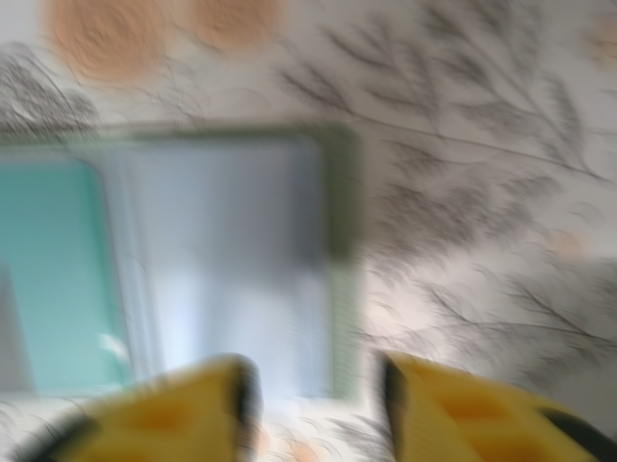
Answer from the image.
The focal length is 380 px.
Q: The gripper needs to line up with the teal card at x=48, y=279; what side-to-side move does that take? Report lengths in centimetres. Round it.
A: 10 centimetres to the left
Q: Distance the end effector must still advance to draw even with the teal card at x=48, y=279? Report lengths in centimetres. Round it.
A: 5 centimetres
